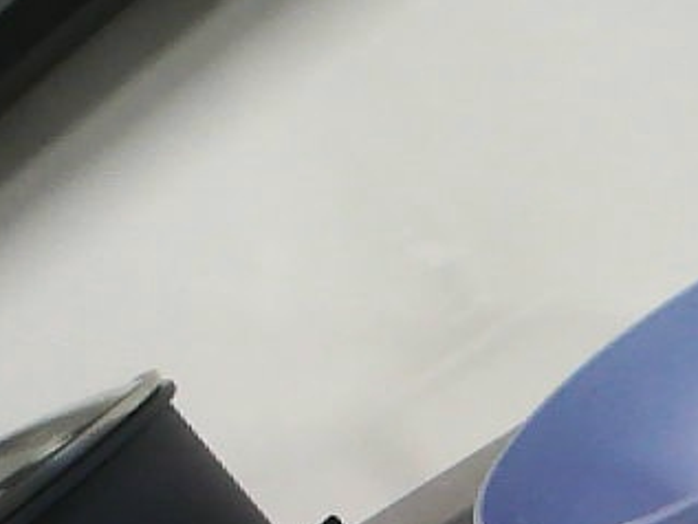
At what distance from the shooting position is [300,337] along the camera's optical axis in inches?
24.49

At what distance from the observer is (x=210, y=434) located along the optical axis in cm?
64.9

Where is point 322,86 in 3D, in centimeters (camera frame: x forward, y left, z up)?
(58.7, 1.3, 9.2)

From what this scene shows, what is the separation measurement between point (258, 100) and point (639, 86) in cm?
20.2

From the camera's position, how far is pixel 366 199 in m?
0.60

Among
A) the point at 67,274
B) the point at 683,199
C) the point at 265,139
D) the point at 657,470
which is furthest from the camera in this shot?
the point at 67,274

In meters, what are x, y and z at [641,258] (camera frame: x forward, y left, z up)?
(0.573, -0.159, 0.002)

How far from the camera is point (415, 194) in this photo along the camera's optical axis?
0.59 metres

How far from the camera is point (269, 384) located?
0.63 m

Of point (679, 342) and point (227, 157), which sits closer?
point (679, 342)

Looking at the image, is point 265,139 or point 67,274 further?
point 67,274

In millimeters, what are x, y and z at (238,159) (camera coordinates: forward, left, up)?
(605, 59, 55)

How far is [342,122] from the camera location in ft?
1.93

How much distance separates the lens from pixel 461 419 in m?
0.61

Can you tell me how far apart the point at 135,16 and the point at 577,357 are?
0.984ft

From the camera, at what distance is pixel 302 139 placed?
0.59 metres

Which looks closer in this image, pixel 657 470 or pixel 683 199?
pixel 657 470

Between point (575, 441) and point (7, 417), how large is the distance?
43.0 cm

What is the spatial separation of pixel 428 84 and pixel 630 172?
117 millimetres

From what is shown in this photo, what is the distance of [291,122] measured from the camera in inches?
23.41

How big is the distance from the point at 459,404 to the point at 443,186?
126mm

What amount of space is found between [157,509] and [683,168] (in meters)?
0.35

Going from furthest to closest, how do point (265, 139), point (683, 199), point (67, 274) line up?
point (67, 274), point (265, 139), point (683, 199)
